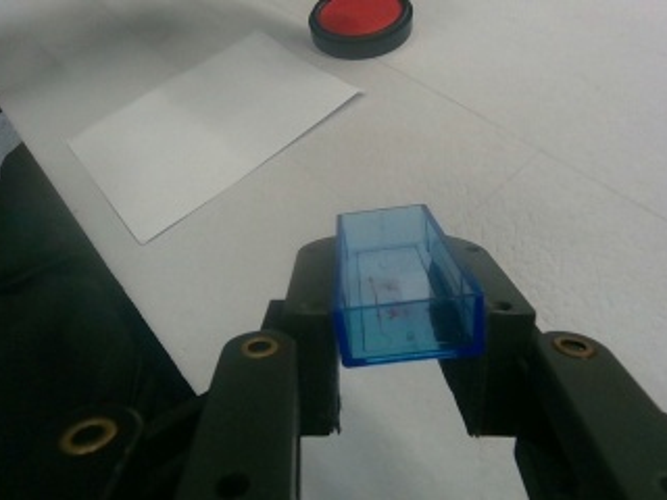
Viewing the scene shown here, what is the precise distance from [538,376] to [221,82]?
28.0cm

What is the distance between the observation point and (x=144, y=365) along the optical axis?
22.4cm

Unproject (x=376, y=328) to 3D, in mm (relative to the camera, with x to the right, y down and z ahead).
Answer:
(7, 13, 77)

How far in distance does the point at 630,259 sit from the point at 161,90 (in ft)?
0.934

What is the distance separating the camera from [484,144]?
0.775 feet

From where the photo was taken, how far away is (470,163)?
231 millimetres

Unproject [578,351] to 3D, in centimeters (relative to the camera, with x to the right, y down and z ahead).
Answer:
(3.8, 1.6, 7.0)

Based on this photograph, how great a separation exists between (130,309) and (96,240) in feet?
0.134

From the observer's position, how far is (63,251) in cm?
26.7

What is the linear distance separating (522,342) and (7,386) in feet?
0.761

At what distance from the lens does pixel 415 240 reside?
0.115 meters

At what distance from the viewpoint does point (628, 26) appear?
0.275 m

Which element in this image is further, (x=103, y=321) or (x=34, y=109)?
(x=34, y=109)

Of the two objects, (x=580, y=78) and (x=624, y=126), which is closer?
(x=624, y=126)

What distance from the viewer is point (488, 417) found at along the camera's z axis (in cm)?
7.7

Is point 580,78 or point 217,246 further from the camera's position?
point 580,78

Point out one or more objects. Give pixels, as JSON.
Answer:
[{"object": "blue clear plastic rectangular cap", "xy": [403, 284]}]

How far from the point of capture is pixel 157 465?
0.062 meters
